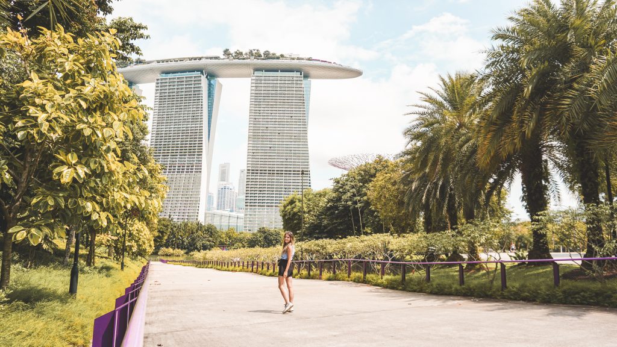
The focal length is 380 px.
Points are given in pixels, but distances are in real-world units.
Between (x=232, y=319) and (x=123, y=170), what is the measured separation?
3.39 meters

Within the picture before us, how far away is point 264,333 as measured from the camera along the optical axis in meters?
5.83

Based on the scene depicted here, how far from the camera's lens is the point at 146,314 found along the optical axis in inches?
335

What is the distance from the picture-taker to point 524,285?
9.42m

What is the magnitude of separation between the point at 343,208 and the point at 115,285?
36311 millimetres

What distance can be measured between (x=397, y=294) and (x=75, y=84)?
1000 cm

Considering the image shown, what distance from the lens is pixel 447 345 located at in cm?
486

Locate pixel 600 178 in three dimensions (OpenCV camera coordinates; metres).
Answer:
(12.26, 0.22, 16.06)

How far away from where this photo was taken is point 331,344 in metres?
5.02

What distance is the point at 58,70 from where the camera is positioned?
6.39m

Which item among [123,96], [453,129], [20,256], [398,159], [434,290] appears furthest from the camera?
[398,159]

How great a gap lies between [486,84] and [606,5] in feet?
12.8

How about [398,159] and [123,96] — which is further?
[398,159]

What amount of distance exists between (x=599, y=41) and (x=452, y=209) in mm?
11793

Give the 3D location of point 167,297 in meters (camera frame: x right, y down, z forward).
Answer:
(-4.37, 3.87, 11.89)

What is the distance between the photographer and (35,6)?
32.5 feet

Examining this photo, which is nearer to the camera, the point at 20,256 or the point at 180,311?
the point at 180,311

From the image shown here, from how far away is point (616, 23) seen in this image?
444 inches

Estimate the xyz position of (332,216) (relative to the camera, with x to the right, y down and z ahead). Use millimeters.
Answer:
(3062, 5543, 49219)

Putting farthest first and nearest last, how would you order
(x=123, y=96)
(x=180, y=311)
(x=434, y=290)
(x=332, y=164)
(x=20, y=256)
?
(x=332, y=164), (x=20, y=256), (x=434, y=290), (x=180, y=311), (x=123, y=96)

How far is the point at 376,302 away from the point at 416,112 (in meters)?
13.8

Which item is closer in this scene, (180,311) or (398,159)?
(180,311)

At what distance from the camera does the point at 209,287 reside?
16125mm
